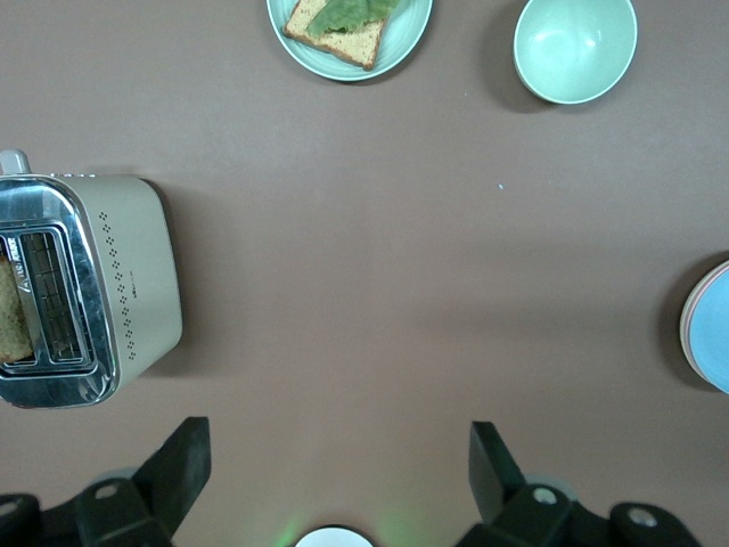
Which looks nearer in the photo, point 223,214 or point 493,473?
point 493,473

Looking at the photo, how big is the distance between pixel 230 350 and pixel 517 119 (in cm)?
50.6

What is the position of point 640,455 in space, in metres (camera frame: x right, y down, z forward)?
(0.403, 0.261, 0.646)

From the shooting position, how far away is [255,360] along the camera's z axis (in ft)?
2.12

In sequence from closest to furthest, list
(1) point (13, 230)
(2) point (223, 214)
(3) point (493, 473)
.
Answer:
(3) point (493, 473), (1) point (13, 230), (2) point (223, 214)

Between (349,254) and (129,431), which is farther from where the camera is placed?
(129,431)

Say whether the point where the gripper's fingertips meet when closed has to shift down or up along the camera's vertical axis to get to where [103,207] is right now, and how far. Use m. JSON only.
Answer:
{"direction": "up", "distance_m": 0.138}

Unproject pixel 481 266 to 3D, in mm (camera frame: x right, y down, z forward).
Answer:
(154, -17, 601)

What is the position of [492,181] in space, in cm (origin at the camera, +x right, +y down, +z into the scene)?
(16.3, -12.7, 57.8)

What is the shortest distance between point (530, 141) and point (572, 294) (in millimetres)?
214

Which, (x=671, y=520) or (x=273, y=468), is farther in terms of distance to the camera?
(x=273, y=468)

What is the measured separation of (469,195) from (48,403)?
55.4 cm

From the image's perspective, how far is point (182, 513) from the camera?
131mm

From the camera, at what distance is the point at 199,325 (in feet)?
2.09

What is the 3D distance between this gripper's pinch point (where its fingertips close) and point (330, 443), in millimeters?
540

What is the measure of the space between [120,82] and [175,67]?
0.08 meters

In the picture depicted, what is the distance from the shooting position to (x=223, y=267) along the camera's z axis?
2.030 feet

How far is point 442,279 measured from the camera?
0.61 metres

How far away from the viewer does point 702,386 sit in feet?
2.04

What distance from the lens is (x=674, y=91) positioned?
0.55m

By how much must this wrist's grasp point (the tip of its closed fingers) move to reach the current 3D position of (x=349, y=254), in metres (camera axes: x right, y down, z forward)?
(-0.016, -0.095, 0.442)

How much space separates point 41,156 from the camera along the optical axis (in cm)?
59.7

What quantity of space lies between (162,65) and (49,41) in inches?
5.82

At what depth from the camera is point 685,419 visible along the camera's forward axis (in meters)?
0.63

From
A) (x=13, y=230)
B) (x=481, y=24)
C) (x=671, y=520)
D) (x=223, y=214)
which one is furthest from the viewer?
(x=223, y=214)

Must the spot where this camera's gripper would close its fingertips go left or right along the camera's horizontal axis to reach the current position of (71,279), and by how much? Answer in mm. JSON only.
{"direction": "left", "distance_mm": 292}

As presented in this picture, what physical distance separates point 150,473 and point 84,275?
406 mm
